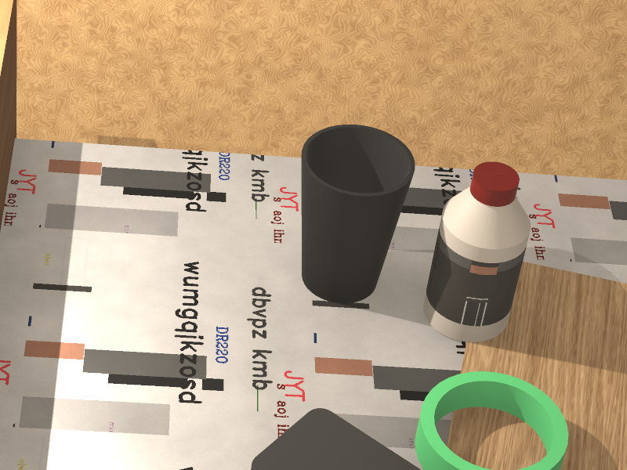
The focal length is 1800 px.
Input: The spot at pixel column 282, row 9 farther than the cup located at column 348, row 218 by (cm)? Roughly is fine. Answer in JSON.
Output: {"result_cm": 31}
Input: Tell me how far into the scene the spot at pixel column 317, row 414 sits, measured from the camera. Give it in cm. Roughly is fine. Answer in JSON.
Output: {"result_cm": 113}
Input: From the camera, how far is the spot at pixel column 286, row 264 (cm)? Roughly is fine. Answer in JSON.
Output: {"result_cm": 125}
Input: Camera-to-bottle located at column 478, row 257 range (cm)? Roughly is fine. Answer in JSON.
Output: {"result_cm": 116}
Input: Which is at less depth: the spot at pixel column 602, row 121 or the spot at pixel column 305, row 244? Answer in JSON.
Output: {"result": "spot at pixel column 305, row 244"}
Input: what's the real distance the bottle located at column 478, row 257 to the cup located at column 348, row 218
Give it in cm. Roughly is fine. Answer in JSON.
Output: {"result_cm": 9}
Input: The spot at pixel column 198, row 320 from the spot at pixel column 463, row 209, distance (cm)? Roughly is fine. Answer in JSON.
Output: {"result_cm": 19}
Input: Is the spot at pixel column 198, row 320 out past 200 cm from the camera? Answer in JSON.
Output: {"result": false}
